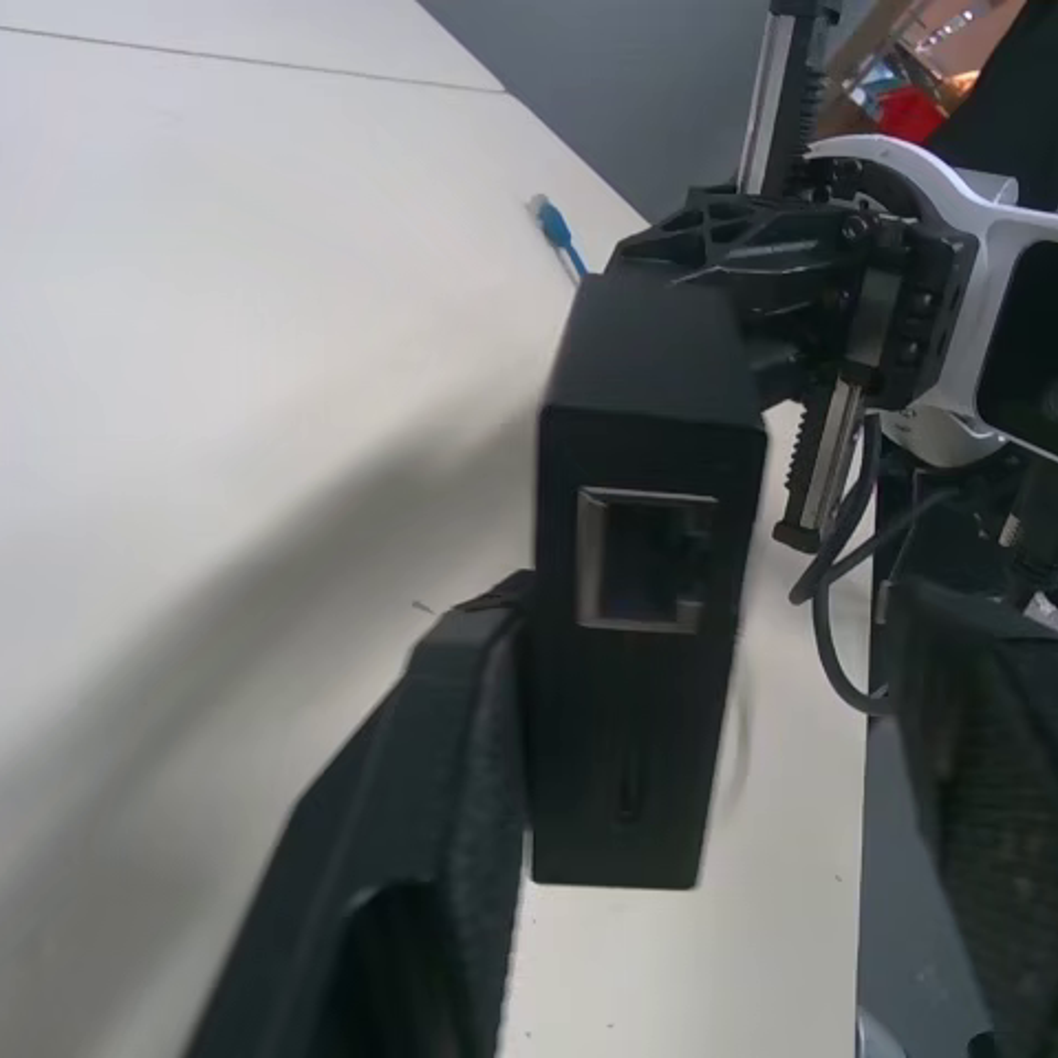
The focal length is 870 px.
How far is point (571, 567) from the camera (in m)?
0.08
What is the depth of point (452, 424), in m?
0.28
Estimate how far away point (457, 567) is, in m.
0.24
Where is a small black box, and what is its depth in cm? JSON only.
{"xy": [653, 439], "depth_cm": 7.6}
